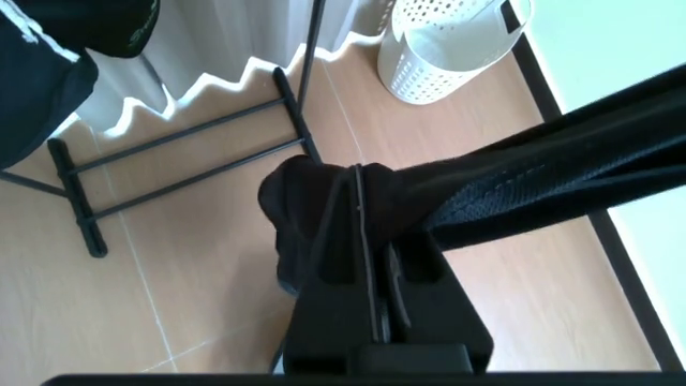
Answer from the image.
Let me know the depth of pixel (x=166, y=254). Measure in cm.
110.5
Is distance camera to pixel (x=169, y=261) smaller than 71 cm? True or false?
False
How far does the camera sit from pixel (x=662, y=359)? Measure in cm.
129.6
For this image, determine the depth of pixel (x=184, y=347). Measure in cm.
106.0
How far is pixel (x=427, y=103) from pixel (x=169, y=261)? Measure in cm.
108.4
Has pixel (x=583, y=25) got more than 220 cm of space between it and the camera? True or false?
False
